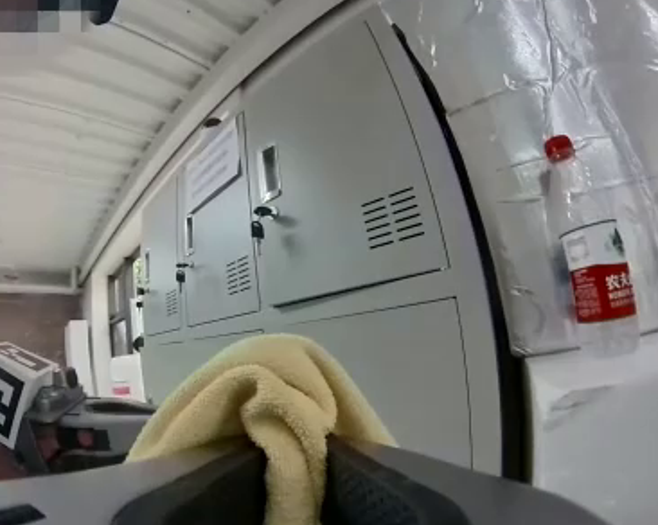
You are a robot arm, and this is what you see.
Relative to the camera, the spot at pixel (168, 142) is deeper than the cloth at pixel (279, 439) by 153.2 cm.
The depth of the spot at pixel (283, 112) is 45.8 cm.
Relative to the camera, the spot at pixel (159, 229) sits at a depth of 72.1 cm.
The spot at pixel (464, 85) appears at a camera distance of 36.6 cm.
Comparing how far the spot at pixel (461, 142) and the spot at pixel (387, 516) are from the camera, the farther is the spot at pixel (461, 142).
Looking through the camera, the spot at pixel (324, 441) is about 8.7 cm away.
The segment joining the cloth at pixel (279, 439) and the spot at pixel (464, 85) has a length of 49.0 cm.
